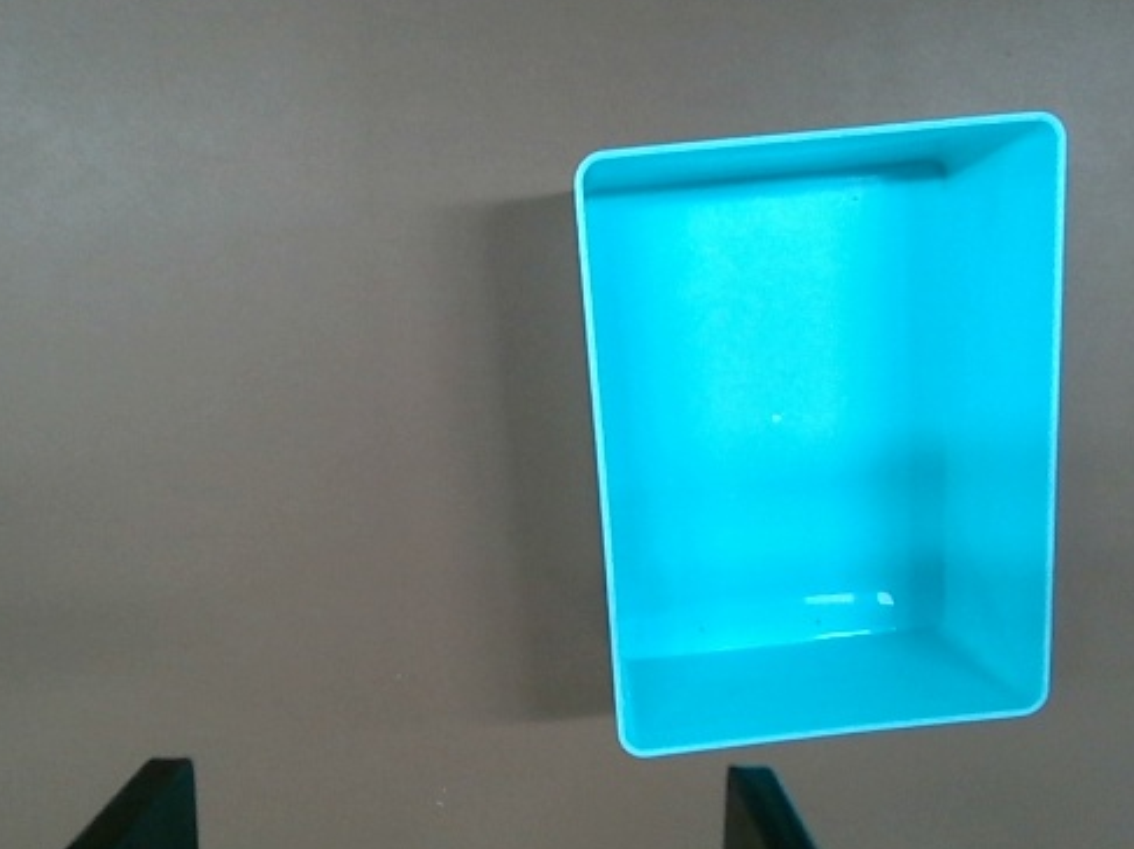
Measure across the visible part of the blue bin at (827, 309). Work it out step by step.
Actual span: about 25.7 cm
Edge pixels: (598, 453), (1059, 416)
Span in pixels = sqrt((1059 - 598)^2 + (453 - 416)^2) = 462 px
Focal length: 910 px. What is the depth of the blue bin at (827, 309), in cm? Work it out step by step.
Distance = focal length * actual span / span in pixels = 910 * 25.7 / 462 = 50.6 cm
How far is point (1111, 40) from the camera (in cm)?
52.5
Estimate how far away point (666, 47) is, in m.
0.52
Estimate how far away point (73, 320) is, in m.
0.54
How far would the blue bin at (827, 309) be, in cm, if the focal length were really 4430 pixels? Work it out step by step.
Distance = focal length * actual span / span in pixels = 4430 * 25.7 / 462 = 246.4 cm
